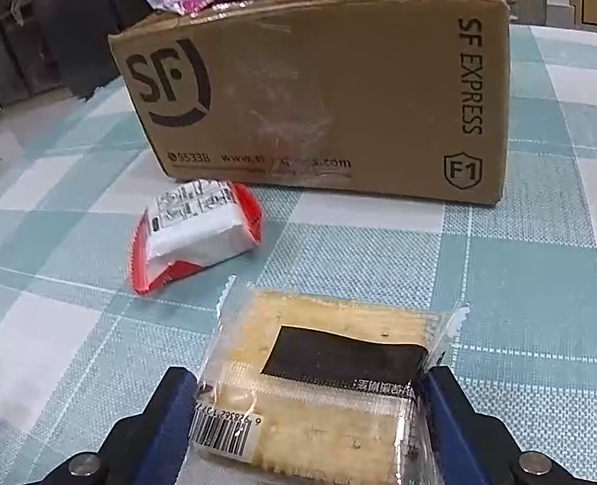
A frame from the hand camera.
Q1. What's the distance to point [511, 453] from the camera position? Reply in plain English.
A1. Estimated at 76mm.

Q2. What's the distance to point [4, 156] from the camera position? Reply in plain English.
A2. Estimated at 2044mm.

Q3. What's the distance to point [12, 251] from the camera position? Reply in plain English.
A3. Estimated at 304mm.

